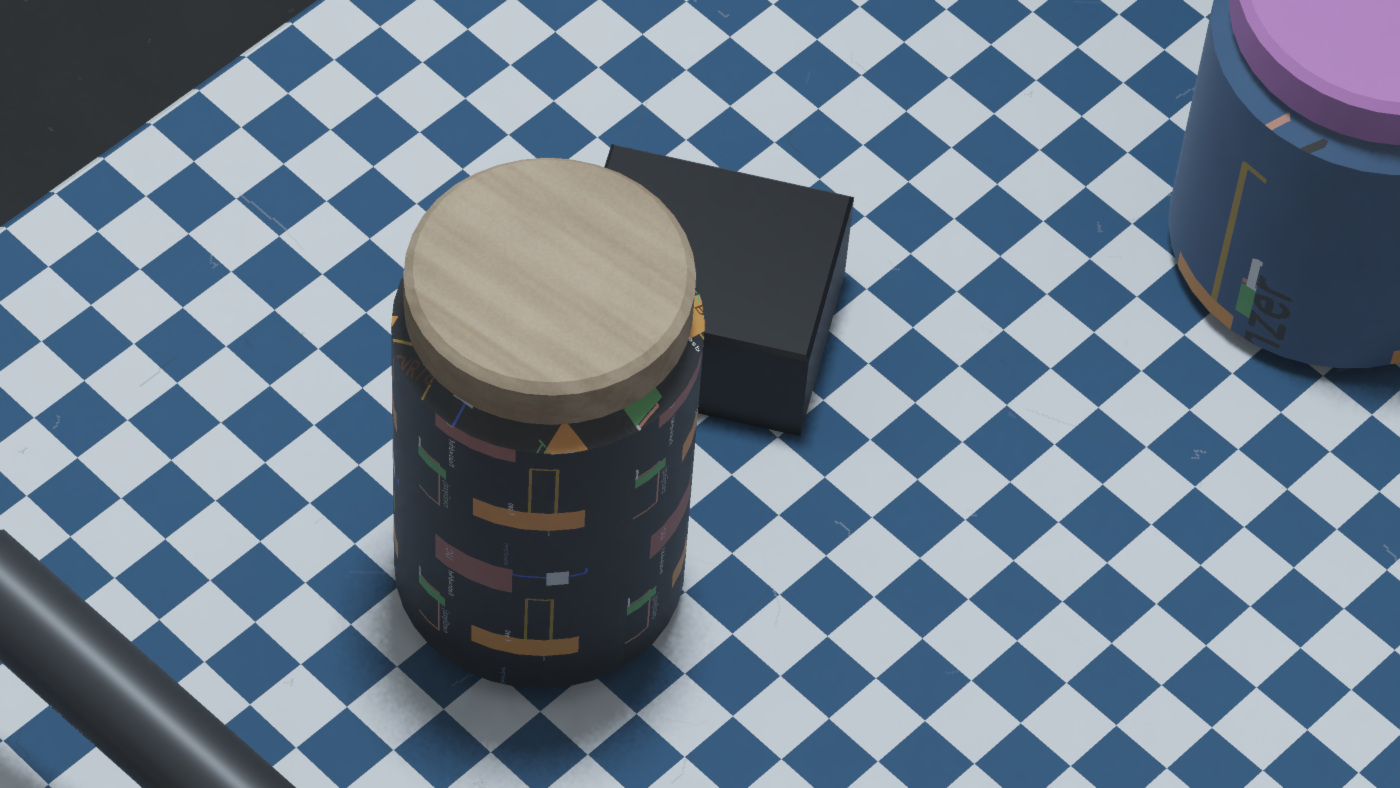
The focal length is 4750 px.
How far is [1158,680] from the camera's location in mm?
1106

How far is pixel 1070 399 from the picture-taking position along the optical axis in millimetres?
1150

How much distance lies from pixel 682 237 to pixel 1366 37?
17.5cm

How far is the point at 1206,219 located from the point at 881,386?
3.46 inches

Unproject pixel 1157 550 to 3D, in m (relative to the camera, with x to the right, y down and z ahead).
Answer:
(0.109, 0.037, 1.126)

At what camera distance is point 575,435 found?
1009 mm

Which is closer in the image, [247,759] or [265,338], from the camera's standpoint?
[247,759]

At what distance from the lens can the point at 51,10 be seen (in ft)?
7.484

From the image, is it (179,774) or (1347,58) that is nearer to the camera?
(179,774)

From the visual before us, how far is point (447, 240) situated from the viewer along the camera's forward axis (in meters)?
1.015

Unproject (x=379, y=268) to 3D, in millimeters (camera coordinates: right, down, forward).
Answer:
(-78, -31, 1162)

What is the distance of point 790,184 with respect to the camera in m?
1.140

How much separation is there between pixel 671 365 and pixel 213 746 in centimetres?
12.7

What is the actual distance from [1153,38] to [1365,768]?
21.7 centimetres

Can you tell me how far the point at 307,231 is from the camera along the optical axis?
45.96 inches

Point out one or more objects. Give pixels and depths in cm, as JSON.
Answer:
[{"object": "jar", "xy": [544, 421], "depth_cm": 100.4}]

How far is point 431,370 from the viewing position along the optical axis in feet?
3.313
